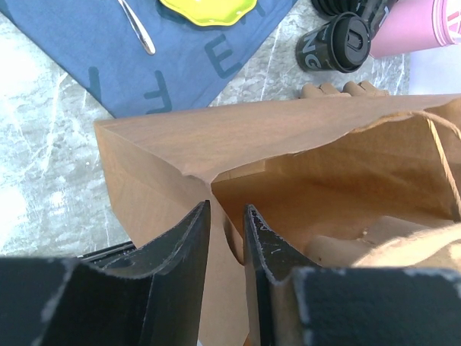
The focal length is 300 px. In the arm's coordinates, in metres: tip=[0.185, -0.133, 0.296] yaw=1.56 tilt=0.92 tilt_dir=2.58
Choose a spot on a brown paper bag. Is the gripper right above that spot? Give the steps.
Brown paper bag: at (224, 141)
Going straight down, the gripper lands at: (223, 207)
Error right in the picture ≈ 0.030 m
Error up in the picture ≈ 0.032 m
Picture right, in the arm's axes = (cos(yaw), sin(yaw)) = (cos(1.56), sin(1.56)) = (0.011, 1.000)
Picture up, in the arm's axes = (-sin(yaw), cos(yaw)) = (-1.000, 0.011)
Move = error right · picture right + error up · picture up = 0.030 · (0.011, 1.000) + 0.032 · (-1.000, 0.011) = (-0.032, 0.030) m
New position = tip + move = (0.185, -0.133) + (-0.032, 0.030) = (0.153, -0.103) m
Length of the move = √((-0.032)² + 0.030²) = 0.044 m
Lined up (within 0.02 m)? 0.044 ≥ 0.02, so no
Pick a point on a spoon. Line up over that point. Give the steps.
Spoon: at (136, 23)
Going straight down, the gripper lands at: (223, 207)
Error right in the picture ≈ 0.037 m (as if seen from straight overhead; perspective puts the point's pixel left of the landing spot)
Error up in the picture ≈ 0.173 m
Picture right, in the arm's axes = (cos(yaw), sin(yaw)) = (cos(1.56), sin(1.56)) = (0.011, 1.000)
Picture up, in the arm's axes = (-sin(yaw), cos(yaw)) = (-1.000, 0.011)
Move = error right · picture right + error up · picture up = 0.037 · (0.011, 1.000) + 0.173 · (-1.000, 0.011) = (-0.173, 0.039) m
New position = tip + move = (0.185, -0.133) + (-0.173, 0.039) = (0.012, -0.094) m
Length of the move = √((-0.173)² + 0.039²) = 0.177 m
Lined up before moving (within 0.02 m)? 0.177 ≥ 0.02, so no
